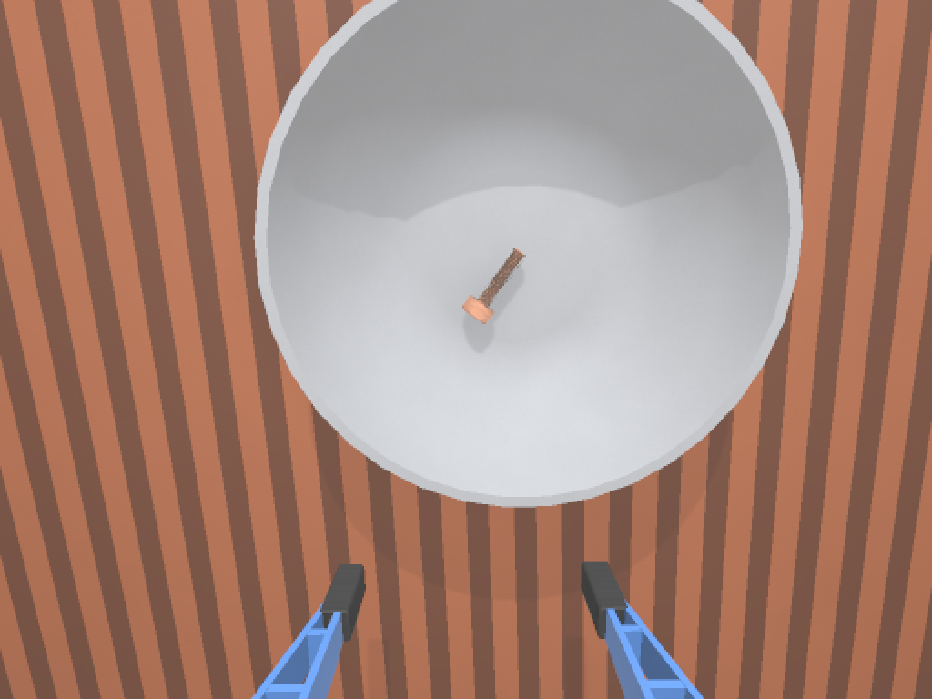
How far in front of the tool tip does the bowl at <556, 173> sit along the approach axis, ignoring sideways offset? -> around 3.2 centimetres
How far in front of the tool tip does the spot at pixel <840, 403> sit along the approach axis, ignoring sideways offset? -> around 3.6 centimetres
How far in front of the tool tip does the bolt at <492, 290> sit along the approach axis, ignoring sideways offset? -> around 2.5 centimetres
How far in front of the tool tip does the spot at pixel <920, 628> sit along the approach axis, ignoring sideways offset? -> around 3.6 centimetres
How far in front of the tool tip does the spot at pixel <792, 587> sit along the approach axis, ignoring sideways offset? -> around 3.6 centimetres
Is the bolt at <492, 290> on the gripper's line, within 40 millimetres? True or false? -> false
